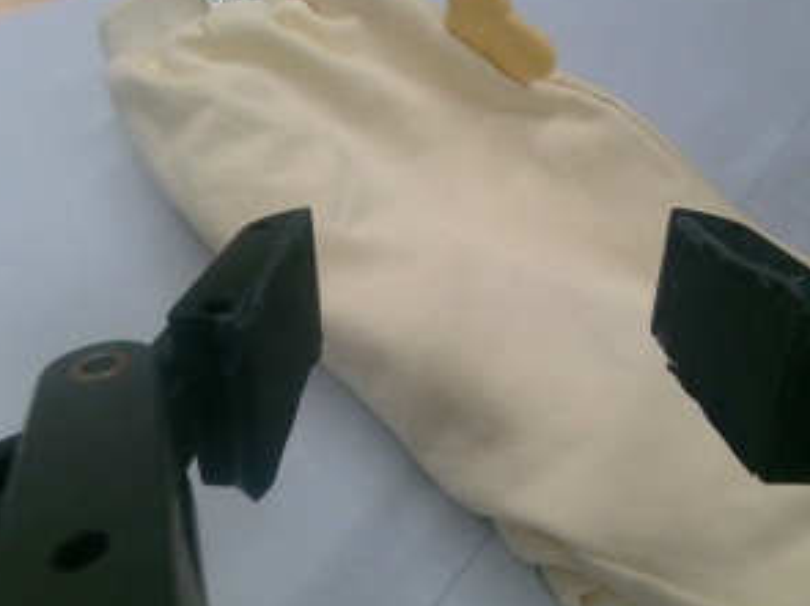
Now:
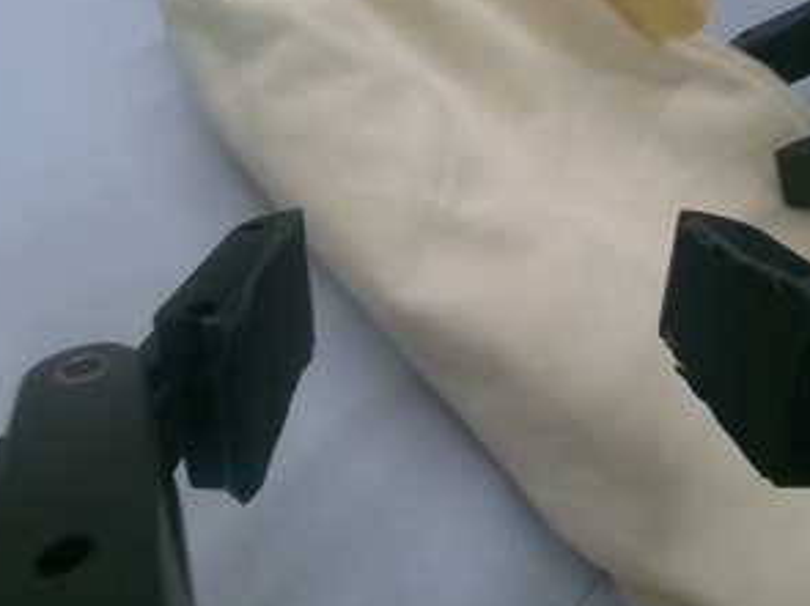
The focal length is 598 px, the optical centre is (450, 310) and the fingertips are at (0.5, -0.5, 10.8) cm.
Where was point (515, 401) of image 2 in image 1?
[406, 385]
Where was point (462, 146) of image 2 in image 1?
[360, 183]
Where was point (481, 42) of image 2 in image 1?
[376, 96]
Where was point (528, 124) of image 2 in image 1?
[419, 161]
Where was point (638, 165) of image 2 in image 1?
[518, 187]
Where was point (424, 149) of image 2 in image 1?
[324, 188]
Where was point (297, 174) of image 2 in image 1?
[220, 216]
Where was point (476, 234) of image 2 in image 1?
[375, 256]
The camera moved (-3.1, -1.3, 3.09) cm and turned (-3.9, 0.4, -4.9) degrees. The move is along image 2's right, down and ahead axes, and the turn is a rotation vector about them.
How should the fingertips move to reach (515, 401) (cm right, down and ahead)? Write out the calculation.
In image 1: (406, 385)
Lens distortion: small
Without the rotation = (406, 385) rotated by (3.9, -0.4, 4.9) degrees = (398, 340)
Disparity in x = 398 - 515 = -117 px
Pixels from centre = 398 - 450 = -52 px
Depth = (focal length · move right - pixels from centre · move ahead) / disparity = (598 · (-3.1) - (-52) · 3.09) / (-117) = (-1853.8 - (-160.68)) / (-117) = -1693.12 / (-117) = 14.5 cm
Right of the camera = (x - centre x) · depth / focal length = (515 - 450) · 14.5 / 598 = 1.6 cm
Down from the camera = (y - centre y) · depth / focal length = (401 - 310) · 14.5 / 598 = 2.2 cm
From the fingertips = (right, down, depth) - fingertips = (1.6, 2.2, 14.5) - (0.5, -0.5, 10.8) = (1.1, 2.7, 3.7) cm
Would closing now pinch that exact spot? no
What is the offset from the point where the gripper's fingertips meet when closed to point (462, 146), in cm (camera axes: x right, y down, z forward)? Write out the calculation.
In image 1: (360, 183)
Lens distortion: small
Without the rotation = (360, 183) rotated by (3.9, -0.4, 4.9) degrees = (367, 132)
Disparity in x = 367 - 462 = -95 px
Pixels from centre = 367 - 450 = -83 px
Depth = (focal length · move right - pixels from centre · move ahead) / disparity = (598 · (-3.1) - (-83) · 3.09) / (-95) = (-1853.8 - (-256.47)) / (-95) = -1597.33 / (-95) = 16.8 cm
Right of the camera = (x - centre x) · depth / focal length = (462 - 450) · 16.8 / 598 = 0.3 cm
Down from the camera = (y - centre y) · depth / focal length = (146 - 310) · 16.8 / 598 = -4.6 cm
From the fingertips = (right, down, depth) - fingertips = (0.3, -4.6, 16.8) - (0.5, -0.5, 10.8) = (-0.2, -4.1, 6.0) cm
Would closing now pinch that exact spot? no
